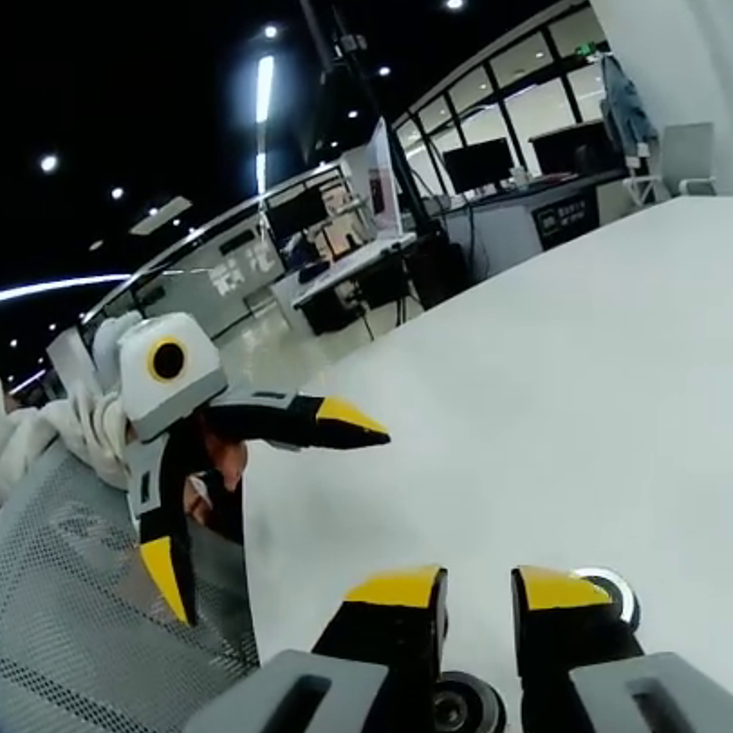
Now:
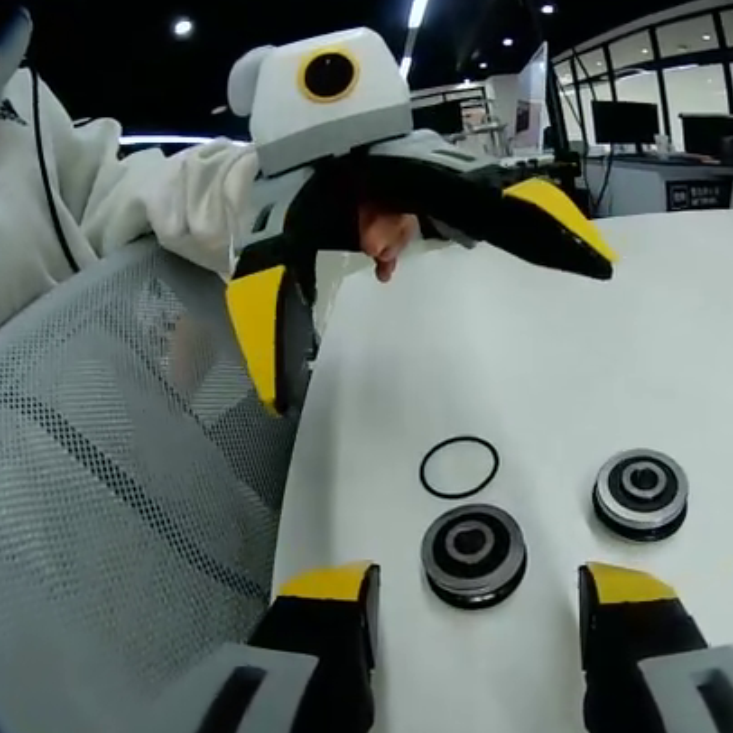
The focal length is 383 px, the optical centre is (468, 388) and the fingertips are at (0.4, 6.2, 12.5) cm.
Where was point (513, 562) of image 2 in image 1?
[490, 719]
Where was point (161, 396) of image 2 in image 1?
[115, 615]
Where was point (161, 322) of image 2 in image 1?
[94, 534]
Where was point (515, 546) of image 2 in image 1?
[487, 705]
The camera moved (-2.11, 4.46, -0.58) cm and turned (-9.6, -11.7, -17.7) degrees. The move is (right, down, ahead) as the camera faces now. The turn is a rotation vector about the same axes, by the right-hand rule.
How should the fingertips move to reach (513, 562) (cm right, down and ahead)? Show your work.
In image 1: (490, 719)
Lens distortion: too large to triangulate
Estimated depth: about 13.3 cm
Right of the camera: about 1.7 cm
Down from the camera: about 6.6 cm
Offset = (right, down, depth) - fingertips = (1.7, 6.6, 13.3) - (0.4, 6.2, 12.5) = (1.3, 0.4, 0.8) cm
Would the fingertips close on that exact spot? maybe
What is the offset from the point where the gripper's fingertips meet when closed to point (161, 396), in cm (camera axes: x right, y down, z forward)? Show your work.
In image 1: (115, 615)
Lens distortion: too large to triangulate
Estimated depth: about 18.5 cm
Right of the camera: about -19.4 cm
Down from the camera: about 0.5 cm
Offset = (right, down, depth) - fingertips = (-19.4, 0.5, 18.5) - (0.4, 6.2, 12.5) = (-19.8, -5.7, 6.0) cm
Would the fingertips close on that exact spot? no
